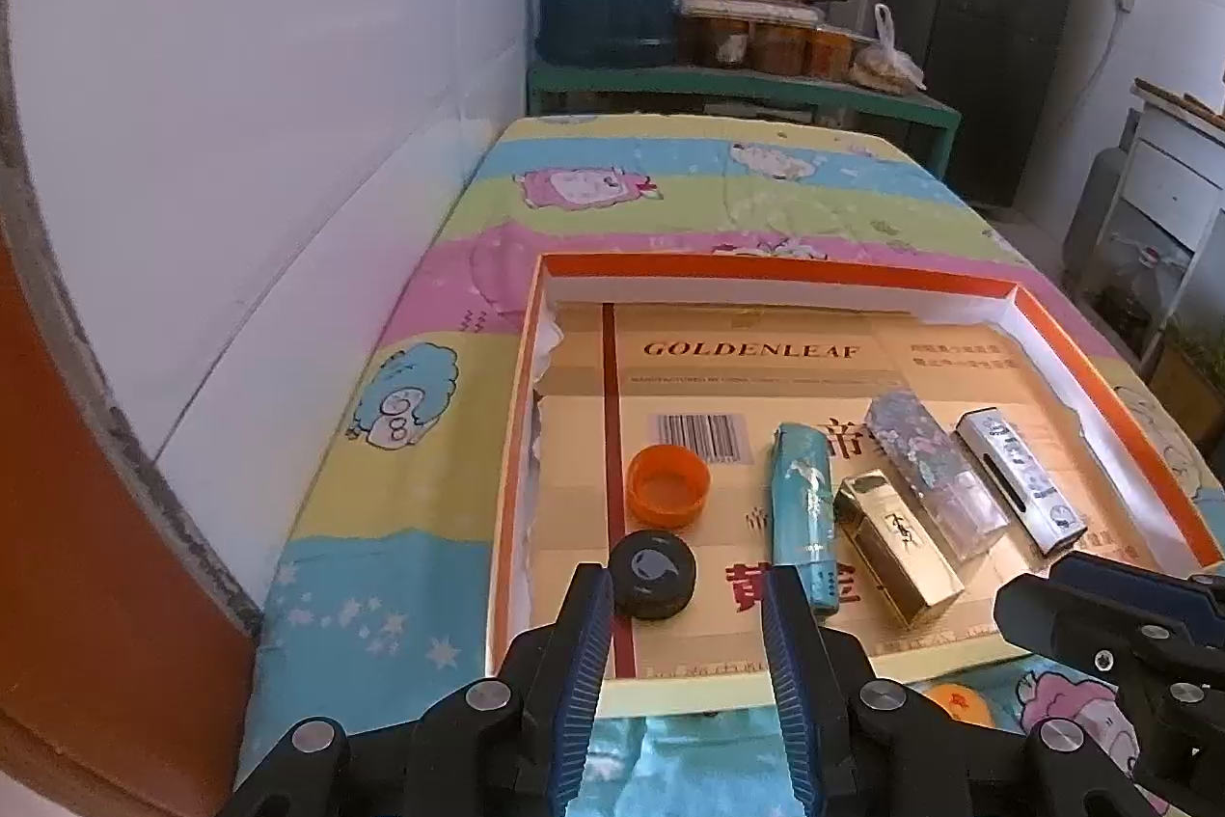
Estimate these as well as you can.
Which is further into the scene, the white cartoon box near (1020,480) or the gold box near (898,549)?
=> The white cartoon box.
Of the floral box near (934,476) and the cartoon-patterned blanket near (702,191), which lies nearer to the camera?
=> The floral box.
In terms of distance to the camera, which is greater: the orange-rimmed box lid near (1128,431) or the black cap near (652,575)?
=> The orange-rimmed box lid.
